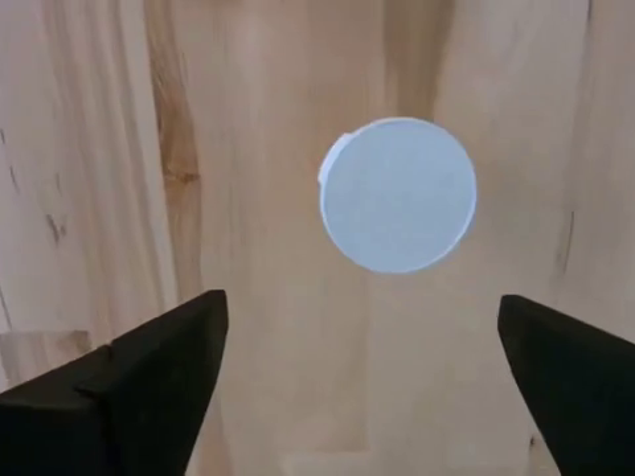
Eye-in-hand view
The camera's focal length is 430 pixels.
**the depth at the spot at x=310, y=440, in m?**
Looks like 0.218 m.

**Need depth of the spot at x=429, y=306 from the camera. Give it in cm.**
Approximately 19.9 cm.

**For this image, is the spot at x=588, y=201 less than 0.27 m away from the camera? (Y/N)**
Y

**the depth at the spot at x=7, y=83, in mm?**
175 mm from the camera.

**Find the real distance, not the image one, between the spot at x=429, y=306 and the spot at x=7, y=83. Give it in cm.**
Around 20.2 cm.

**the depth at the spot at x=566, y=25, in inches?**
It's roughly 6.6 in from the lens.

